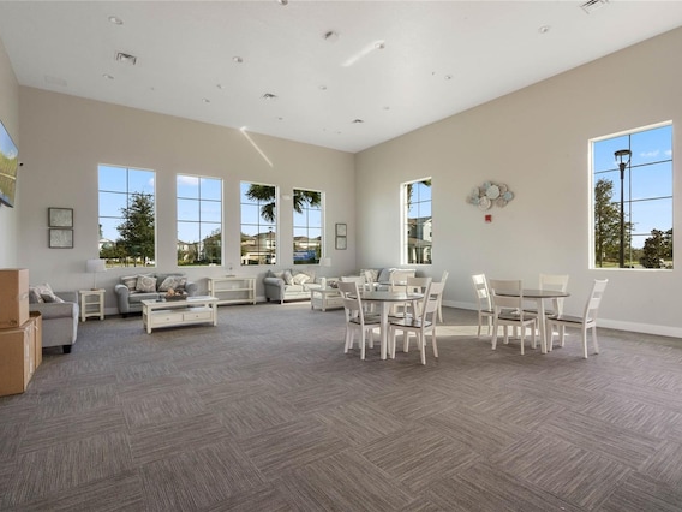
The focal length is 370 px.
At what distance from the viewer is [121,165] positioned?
820cm

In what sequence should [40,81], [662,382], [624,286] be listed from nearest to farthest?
[662,382] → [624,286] → [40,81]

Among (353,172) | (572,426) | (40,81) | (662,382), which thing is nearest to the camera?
(572,426)

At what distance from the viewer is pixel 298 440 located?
2520mm

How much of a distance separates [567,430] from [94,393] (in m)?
3.91

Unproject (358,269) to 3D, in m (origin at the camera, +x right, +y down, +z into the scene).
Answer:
(0.55, 0.43, 11.63)

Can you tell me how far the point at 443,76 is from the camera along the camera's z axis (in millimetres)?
6667

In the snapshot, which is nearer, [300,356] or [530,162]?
[300,356]

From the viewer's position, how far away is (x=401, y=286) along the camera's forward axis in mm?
6939

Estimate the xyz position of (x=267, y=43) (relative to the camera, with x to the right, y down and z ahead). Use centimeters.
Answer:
(-111, -319, 564)

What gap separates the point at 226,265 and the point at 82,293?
3090 millimetres

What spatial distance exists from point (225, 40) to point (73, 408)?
5083 mm

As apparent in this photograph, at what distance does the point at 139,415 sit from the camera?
2.95 m

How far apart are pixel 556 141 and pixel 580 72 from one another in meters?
1.14

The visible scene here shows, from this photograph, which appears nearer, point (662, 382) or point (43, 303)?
point (662, 382)

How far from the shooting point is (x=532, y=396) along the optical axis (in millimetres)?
3246

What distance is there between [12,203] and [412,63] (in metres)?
6.68

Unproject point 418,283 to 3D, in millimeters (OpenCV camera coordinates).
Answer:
(1158, 402, 5567)

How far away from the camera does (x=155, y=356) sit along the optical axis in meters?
4.65

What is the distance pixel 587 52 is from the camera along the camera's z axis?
5.89 meters

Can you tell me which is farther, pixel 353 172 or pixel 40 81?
pixel 353 172

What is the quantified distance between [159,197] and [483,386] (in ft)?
26.0

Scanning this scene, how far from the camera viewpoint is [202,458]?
2301mm
